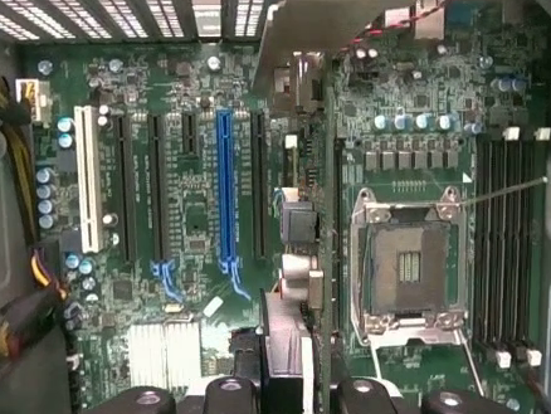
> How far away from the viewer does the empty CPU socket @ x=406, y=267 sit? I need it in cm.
That's 31.8 centimeters.
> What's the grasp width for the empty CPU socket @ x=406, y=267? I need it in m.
Maybe 0.051 meters.
